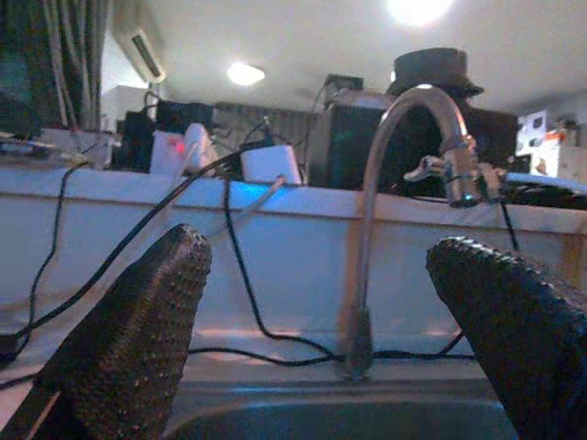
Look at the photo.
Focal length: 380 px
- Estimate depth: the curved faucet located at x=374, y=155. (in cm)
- 42.6 centimeters
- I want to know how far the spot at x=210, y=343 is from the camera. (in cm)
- 46.9 centimeters
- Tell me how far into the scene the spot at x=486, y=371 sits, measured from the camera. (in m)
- 0.079 meters
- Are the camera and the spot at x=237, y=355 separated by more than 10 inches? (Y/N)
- Y
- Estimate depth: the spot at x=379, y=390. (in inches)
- 17.0 inches
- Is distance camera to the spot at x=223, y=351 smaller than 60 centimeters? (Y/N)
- Y
